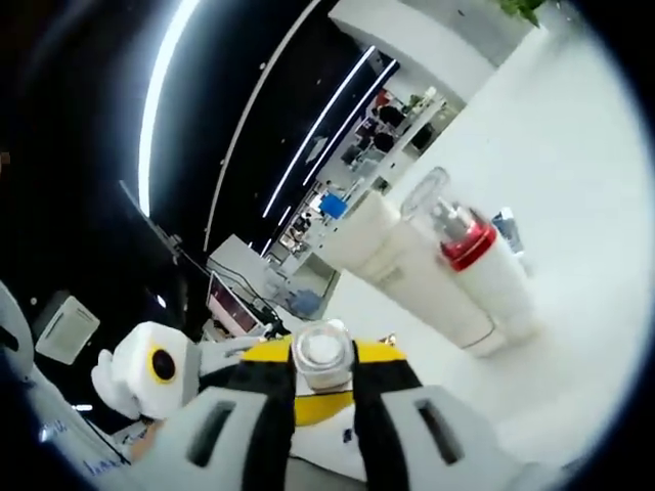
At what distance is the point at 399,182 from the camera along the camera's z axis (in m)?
1.01

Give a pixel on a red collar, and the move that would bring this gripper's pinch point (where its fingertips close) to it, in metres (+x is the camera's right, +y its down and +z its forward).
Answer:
(466, 246), offset (0.067, -0.054, -0.026)

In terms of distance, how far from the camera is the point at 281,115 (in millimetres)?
3137

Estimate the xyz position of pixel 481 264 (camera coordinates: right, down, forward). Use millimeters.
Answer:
(89, 12, 99)

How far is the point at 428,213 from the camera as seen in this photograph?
10.6cm

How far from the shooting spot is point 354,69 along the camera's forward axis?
10.819 ft

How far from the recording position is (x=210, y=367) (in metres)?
0.14

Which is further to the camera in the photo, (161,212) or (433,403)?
(161,212)

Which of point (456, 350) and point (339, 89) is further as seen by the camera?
point (339, 89)

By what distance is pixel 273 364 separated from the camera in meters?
0.08

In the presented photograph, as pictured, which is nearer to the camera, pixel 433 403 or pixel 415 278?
pixel 433 403

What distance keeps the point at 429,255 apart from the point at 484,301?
0.179 feet

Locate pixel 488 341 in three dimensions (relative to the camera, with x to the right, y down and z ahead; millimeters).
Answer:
(148, 88, 137)

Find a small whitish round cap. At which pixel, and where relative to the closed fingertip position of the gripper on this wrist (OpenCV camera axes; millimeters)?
(322,353), offset (-12, -3, -35)

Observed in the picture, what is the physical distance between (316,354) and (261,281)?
4.41m

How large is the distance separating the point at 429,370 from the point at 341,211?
2.88 m

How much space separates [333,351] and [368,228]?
73 mm

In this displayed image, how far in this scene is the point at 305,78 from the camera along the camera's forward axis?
2.72m

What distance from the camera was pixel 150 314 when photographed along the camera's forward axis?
92.70 inches
